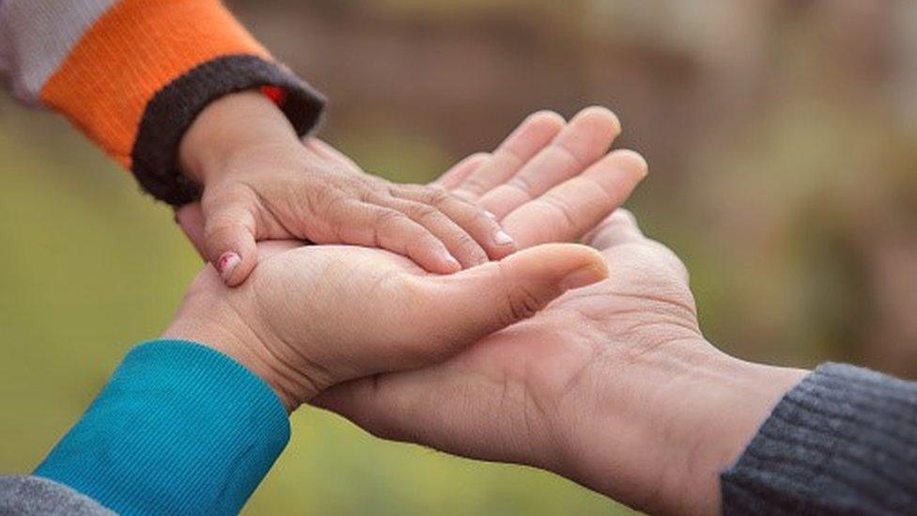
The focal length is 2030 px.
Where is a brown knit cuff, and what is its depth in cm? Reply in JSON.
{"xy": [193, 101], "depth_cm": 73.2}
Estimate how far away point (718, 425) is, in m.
0.572
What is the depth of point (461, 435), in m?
0.624
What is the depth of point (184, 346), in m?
0.634
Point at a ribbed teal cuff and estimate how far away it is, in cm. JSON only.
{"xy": [174, 434], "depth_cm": 61.3}
